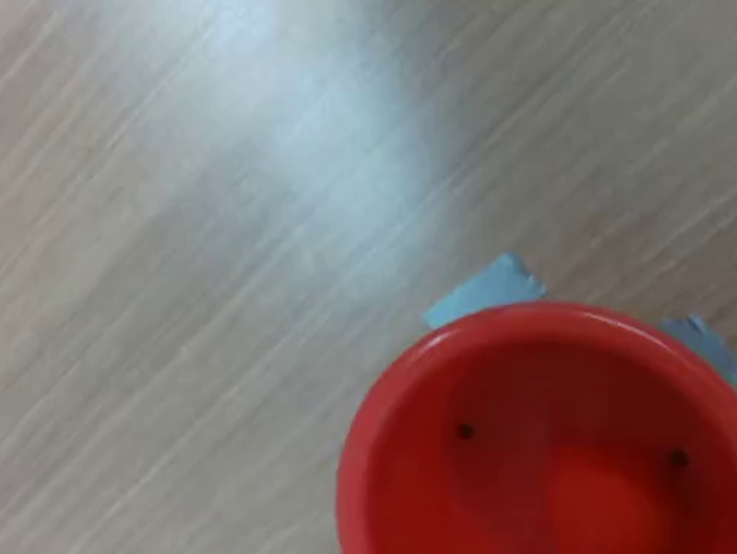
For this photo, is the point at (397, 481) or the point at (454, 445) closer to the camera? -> the point at (397, 481)
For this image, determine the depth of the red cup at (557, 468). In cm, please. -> about 26.2 centimeters
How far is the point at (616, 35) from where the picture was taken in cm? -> about 25.3 centimeters
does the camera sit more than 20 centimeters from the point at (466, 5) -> yes
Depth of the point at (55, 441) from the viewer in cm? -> about 31.6 centimeters
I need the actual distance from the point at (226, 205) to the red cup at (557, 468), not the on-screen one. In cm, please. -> about 13.0 centimeters
